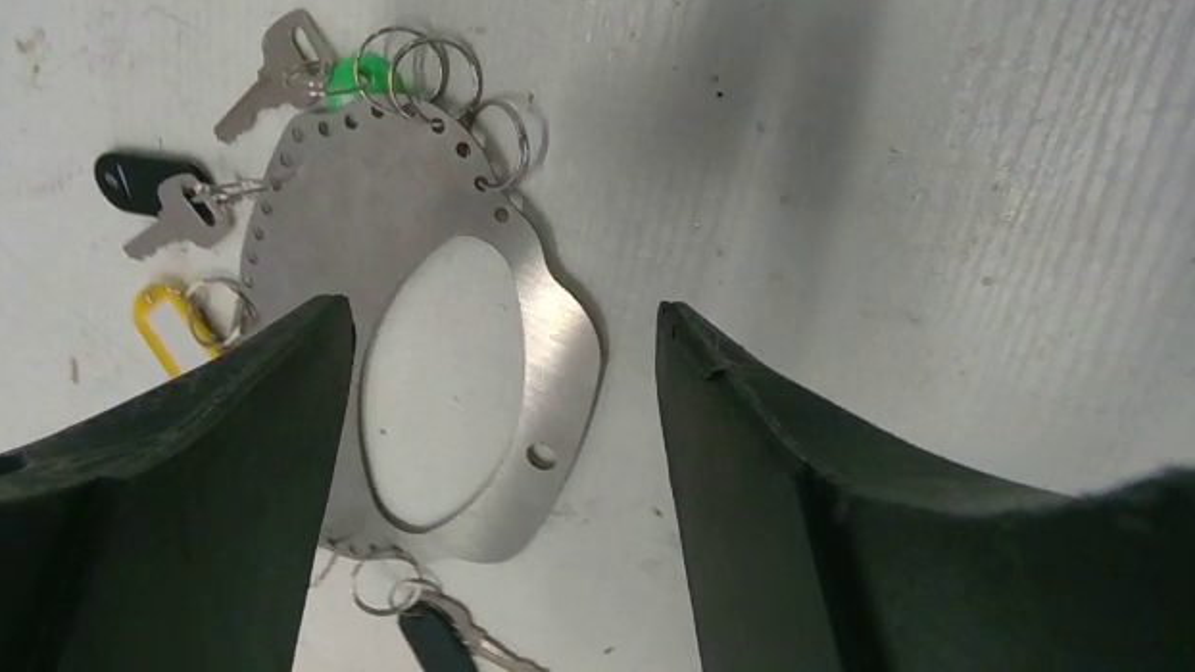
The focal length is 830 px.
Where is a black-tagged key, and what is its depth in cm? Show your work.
Position in the image: (129, 171)
Opposite edges: (153, 154), (153, 216)
Apparent span = 216 - 154 = 62 px
Physical span ≈ 2.1 cm
Depth = focal length × physical span / apparent span = 830 × 2.1 / 62 = 28.1 cm
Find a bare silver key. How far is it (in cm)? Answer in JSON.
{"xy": [179, 225], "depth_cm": 27.0}
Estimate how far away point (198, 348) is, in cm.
28.4
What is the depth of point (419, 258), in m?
0.24
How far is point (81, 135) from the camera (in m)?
0.28
